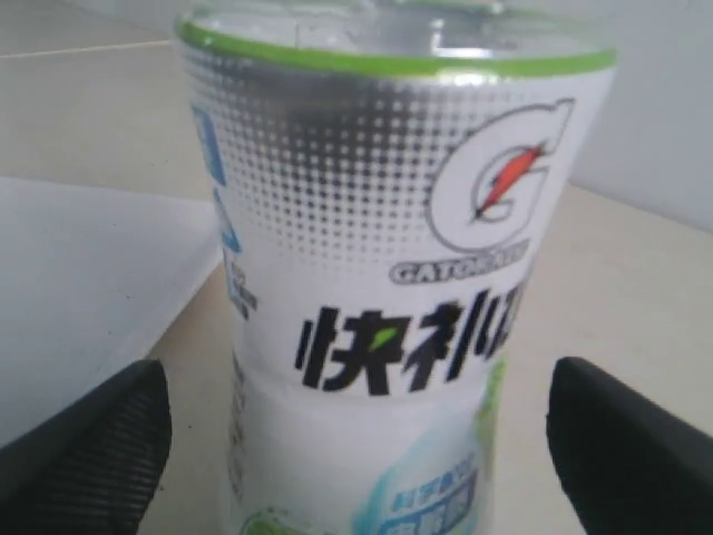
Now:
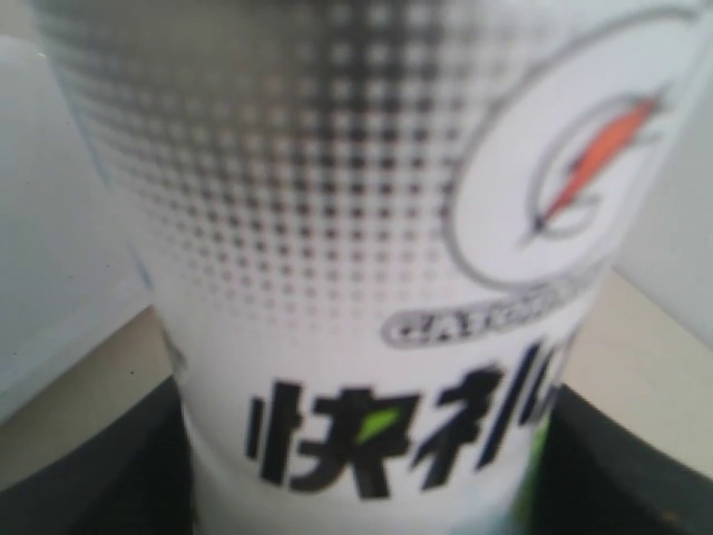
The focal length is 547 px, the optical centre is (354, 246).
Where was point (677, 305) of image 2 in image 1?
[643, 196]
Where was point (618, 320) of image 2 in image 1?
[587, 227]
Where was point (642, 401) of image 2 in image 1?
[620, 289]
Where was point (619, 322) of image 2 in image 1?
[589, 229]
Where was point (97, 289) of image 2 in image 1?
[106, 352]
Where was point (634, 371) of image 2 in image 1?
[609, 266]
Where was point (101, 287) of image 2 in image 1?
[110, 349]
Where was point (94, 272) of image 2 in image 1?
[100, 340]
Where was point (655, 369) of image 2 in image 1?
[630, 258]
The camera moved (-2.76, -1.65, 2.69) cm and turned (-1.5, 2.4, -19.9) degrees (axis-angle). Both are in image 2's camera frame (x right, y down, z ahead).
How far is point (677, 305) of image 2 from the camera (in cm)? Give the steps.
Match in image 1: (643, 196)
Lens distortion: small
Corrected for the turn = (643, 196) rotated by (1.5, -2.4, 19.9) degrees = (617, 279)
Parallax in x = 617 - 677 = -60 px
Pixels from centre = 617 - 354 = 263 px
Depth = (focal length * move right - pixels from centre * move ahead) / parallax = (547 * (-2.76) - 263 * 2.69) / (-60) = (-1509.72 - 707.47) / (-60) = -2217.19 / (-60) = 37.0 cm
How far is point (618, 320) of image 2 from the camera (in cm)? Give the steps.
Match in image 1: (587, 227)
Lens distortion: small
Corrected for the turn = (587, 227) rotated by (1.5, -2.4, 19.9) degrees = (556, 289)
Parallax in x = 556 - 618 = -62 px
Pixels from centre = 556 - 354 = 202 px
Depth = (focal length * move right - pixels from centre * move ahead) / parallax = (547 * (-2.76) - 202 * 2.69) / (-62) = (-1509.72 - 543.38) / (-62) = -2053.1 / (-62) = 33.1 cm
